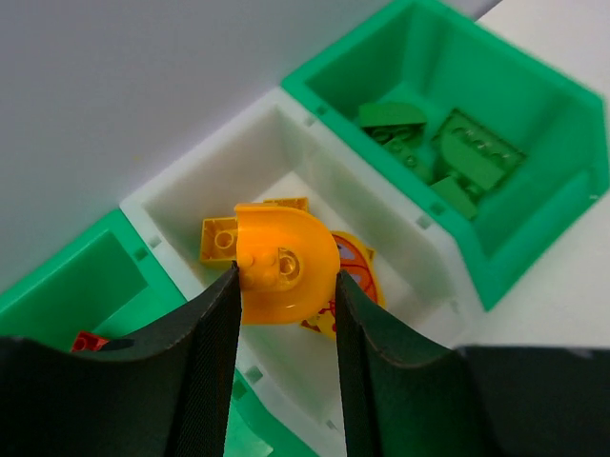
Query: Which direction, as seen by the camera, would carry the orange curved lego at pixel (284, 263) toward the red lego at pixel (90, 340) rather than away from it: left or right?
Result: left
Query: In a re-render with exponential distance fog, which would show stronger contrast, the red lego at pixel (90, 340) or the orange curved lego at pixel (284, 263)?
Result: the orange curved lego
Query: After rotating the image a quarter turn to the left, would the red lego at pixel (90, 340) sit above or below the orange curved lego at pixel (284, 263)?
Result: below
